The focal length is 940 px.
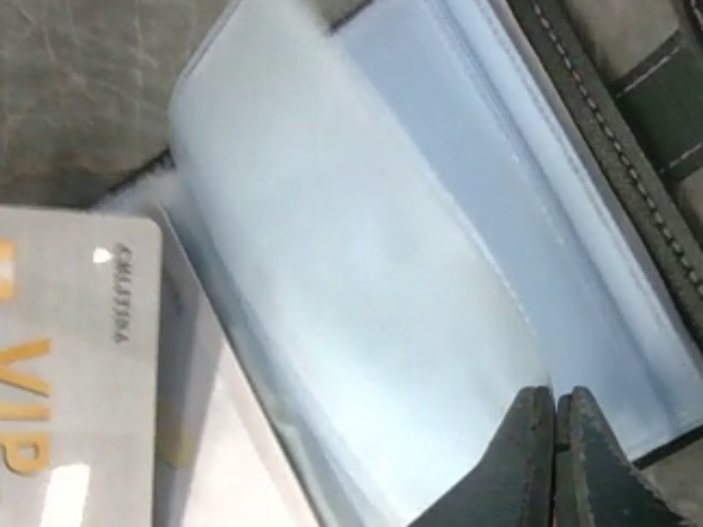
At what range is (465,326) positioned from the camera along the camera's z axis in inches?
6.69

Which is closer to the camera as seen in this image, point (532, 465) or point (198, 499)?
point (532, 465)

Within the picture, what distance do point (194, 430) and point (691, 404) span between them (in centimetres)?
10.0

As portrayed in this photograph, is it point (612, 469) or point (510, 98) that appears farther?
point (510, 98)

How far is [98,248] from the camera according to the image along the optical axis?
18.0cm

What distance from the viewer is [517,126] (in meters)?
0.175

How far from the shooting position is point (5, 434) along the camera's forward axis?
0.604 ft

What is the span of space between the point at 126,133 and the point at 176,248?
3.0 cm

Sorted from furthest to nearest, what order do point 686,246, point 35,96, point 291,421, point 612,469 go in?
1. point 35,96
2. point 291,421
3. point 686,246
4. point 612,469

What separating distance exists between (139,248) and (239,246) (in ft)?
0.082

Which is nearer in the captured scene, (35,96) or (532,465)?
(532,465)

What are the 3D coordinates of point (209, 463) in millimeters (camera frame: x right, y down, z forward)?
(-27, 41, 199)

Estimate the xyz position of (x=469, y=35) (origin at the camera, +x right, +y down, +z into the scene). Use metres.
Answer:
(0.023, -0.043, 0.180)

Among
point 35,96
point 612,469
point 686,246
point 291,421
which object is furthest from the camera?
point 35,96

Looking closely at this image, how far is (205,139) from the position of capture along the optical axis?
0.675 ft

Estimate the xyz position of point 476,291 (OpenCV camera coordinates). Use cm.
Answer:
(2.3, 0.5, 16.9)

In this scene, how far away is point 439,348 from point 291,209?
0.043 meters

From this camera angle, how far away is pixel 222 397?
0.200m

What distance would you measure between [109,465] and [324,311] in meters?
0.049

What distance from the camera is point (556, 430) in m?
0.120

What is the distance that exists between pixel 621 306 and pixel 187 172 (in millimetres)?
96

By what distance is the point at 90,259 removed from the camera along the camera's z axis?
0.180m

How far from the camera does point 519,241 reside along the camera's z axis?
174mm
